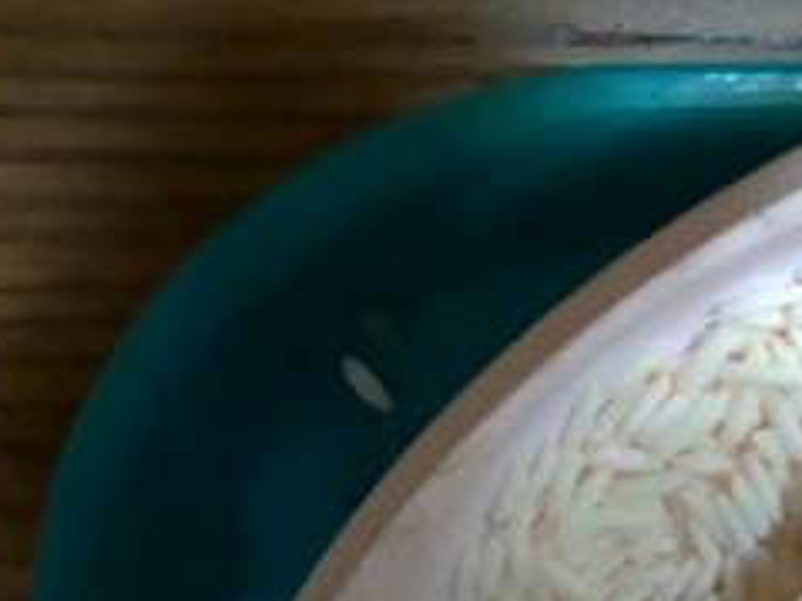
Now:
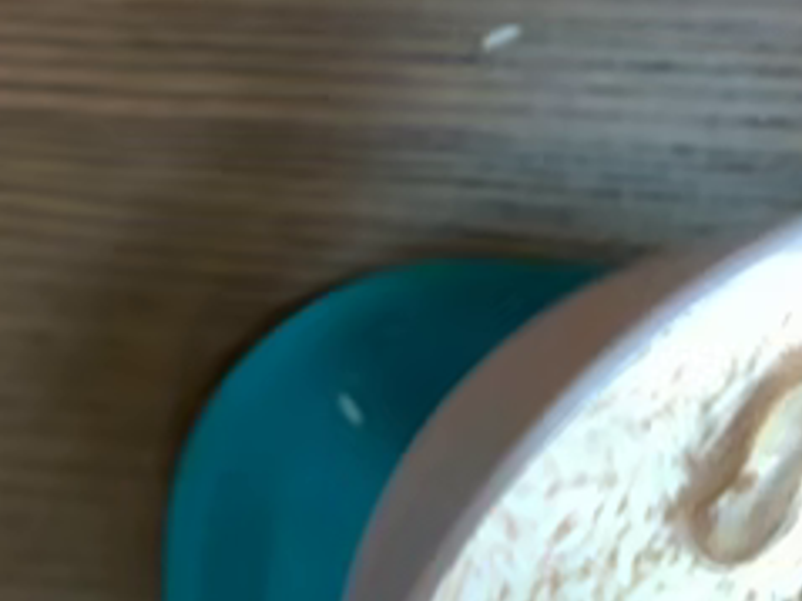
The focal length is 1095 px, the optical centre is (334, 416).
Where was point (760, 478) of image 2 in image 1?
moved
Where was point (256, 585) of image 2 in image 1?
out of view
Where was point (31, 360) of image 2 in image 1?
out of view
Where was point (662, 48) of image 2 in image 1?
out of view
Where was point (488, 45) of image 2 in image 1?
out of view
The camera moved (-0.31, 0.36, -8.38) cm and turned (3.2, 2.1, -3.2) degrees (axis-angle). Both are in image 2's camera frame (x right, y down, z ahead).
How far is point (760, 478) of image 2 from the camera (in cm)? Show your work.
Same point in image 1: it moved, so can't triangulate
Estimated depth ≈ 14.1 cm
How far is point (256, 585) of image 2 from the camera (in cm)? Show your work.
Same point in image 1: out of view, so can't triangulate
Estimated depth ≈ 18.5 cm
